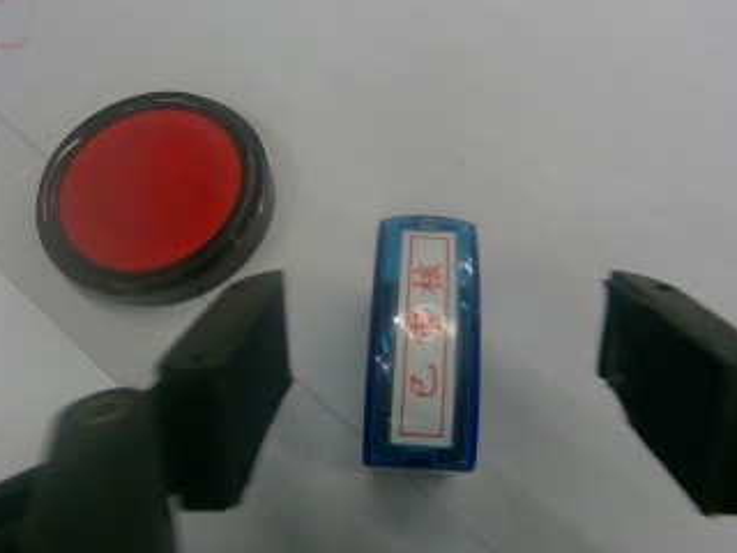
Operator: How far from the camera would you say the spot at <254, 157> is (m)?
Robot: The camera is 0.153 m from the spot at <254, 157>.
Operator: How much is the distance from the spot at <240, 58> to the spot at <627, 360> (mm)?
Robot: Around 165 mm.
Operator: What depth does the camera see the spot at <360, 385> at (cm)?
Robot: Its depth is about 13.9 cm.
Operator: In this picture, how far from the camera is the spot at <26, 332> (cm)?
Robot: Roughly 15.2 cm from the viewpoint.
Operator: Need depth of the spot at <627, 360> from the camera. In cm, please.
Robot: I'd say 8.6 cm.
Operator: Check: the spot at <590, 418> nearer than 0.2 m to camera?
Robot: yes
